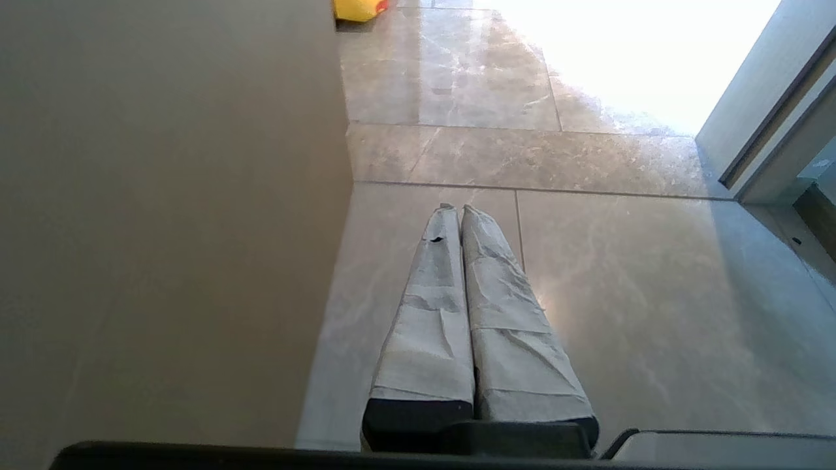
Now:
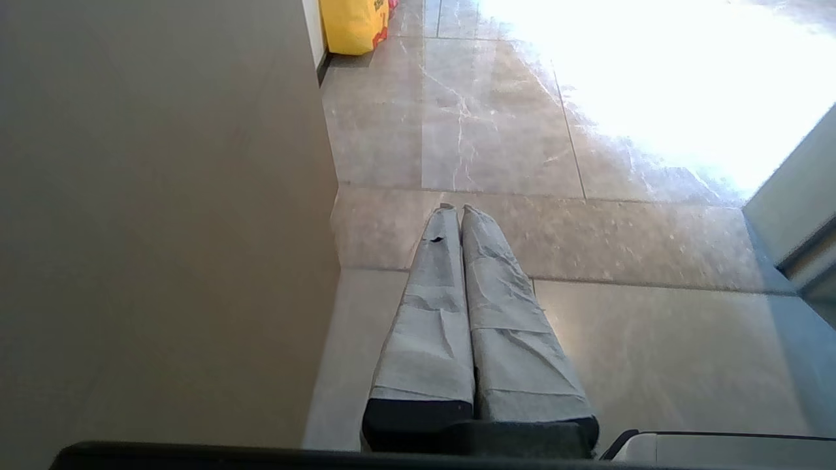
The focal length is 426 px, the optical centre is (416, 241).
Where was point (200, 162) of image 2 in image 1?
[272, 23]
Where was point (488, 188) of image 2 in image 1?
[478, 125]
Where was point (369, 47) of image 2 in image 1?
[373, 14]
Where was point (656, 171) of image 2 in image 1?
[623, 111]
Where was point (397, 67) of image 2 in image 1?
[397, 32]
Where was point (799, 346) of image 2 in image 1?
[732, 235]
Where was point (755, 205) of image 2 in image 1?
[703, 134]
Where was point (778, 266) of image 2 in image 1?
[720, 179]
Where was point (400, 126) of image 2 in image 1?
[401, 78]
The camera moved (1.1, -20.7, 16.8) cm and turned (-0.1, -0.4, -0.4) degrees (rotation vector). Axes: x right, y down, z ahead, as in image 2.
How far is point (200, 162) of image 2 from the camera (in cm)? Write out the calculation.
In image 1: (272, 23)
Lens distortion: small
Corrected for the turn = (272, 23) rotated by (0.1, 0.4, 0.4) degrees = (277, 22)
Shift in y = 22 - 162 = -140 px
Pixels from centre = 22 - 241 = -219 px
Depth = (focal length × move down - pixels from centre × move ahead) / shift = (426 × (-20.7) - (-219) × 16.8) / (-140) = (-8818.2 - (-3679.2)) / (-140) = -5139 / (-140) = 36.7 cm
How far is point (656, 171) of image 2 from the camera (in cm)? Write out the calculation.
In image 1: (623, 111)
Lens distortion: small
Corrected for the turn = (623, 111) rotated by (0.1, 0.4, 0.4) degrees = (628, 111)
Shift in y = 111 - 171 = -60 px
Pixels from centre = 111 - 241 = -130 px
Depth = (focal length × move down - pixels from centre × move ahead) / shift = (426 × (-20.7) - (-130) × 16.8) / (-60) = (-8818.2 - (-2184)) / (-60) = -6634.2 / (-60) = 110.6 cm
